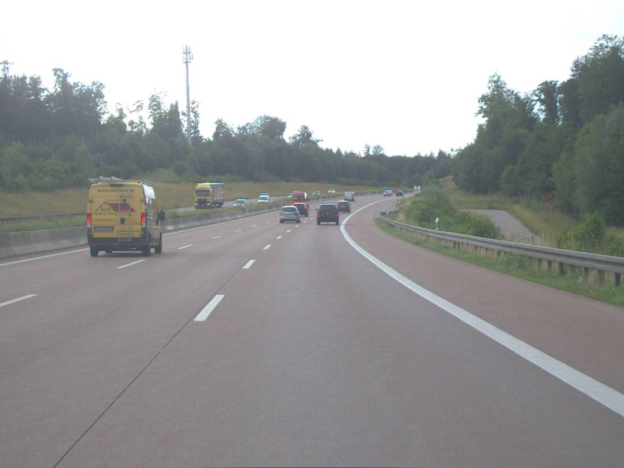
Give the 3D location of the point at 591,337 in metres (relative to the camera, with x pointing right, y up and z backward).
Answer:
(3.50, -1.28, -16.73)

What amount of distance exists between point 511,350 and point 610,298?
30.7 ft

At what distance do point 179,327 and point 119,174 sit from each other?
25832 millimetres

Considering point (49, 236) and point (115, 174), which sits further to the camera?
point (49, 236)

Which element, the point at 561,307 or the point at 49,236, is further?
the point at 49,236

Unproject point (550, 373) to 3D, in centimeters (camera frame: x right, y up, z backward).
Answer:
(231, -134, -1293)

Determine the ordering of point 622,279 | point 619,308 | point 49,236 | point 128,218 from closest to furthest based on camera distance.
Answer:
point 619,308 < point 622,279 < point 128,218 < point 49,236

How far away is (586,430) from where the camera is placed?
9.58m

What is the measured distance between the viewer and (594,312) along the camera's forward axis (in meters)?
21.0

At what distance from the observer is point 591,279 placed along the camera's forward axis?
91.7 feet

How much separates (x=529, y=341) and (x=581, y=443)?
23.6ft

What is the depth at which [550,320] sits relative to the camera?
63.0ft

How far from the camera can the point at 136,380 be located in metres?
12.3

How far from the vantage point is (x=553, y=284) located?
28963 millimetres

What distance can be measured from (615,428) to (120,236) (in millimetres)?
34302

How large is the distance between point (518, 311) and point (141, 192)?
23.7 metres

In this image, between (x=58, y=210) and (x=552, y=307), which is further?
(x=58, y=210)

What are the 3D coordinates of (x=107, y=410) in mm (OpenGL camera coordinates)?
(-1597, -1362, -10399)

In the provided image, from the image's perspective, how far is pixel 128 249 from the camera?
43.8 m

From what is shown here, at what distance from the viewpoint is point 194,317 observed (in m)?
19.6

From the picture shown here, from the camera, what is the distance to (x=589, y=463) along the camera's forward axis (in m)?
8.28

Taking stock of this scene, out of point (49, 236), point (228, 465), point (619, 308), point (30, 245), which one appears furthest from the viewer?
point (49, 236)

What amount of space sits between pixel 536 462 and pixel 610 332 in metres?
9.31
